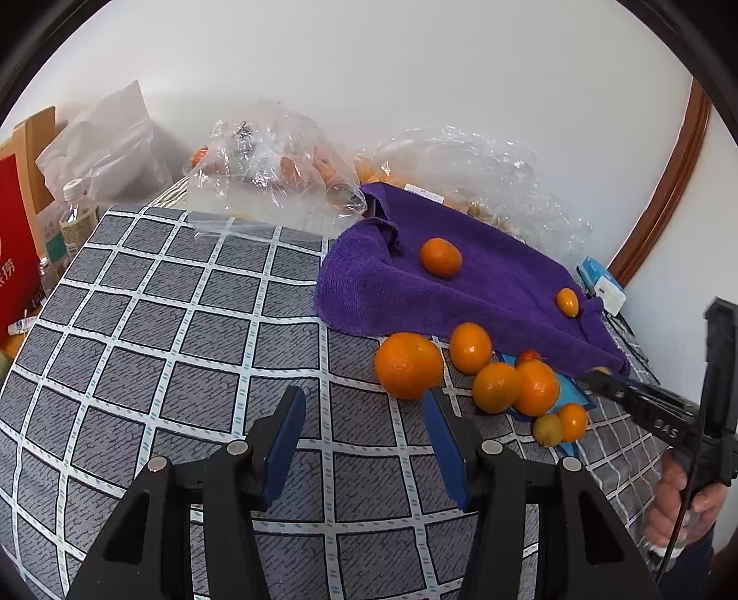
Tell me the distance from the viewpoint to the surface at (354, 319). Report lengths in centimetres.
about 17.7 centimetres

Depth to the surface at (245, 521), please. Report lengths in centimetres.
about 4.8 centimetres

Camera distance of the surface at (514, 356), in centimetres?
about 21.7 centimetres

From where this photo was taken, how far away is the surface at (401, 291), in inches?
about 7.0 inches

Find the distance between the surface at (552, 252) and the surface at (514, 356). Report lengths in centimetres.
about 37.2 centimetres

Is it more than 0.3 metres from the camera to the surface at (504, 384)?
no

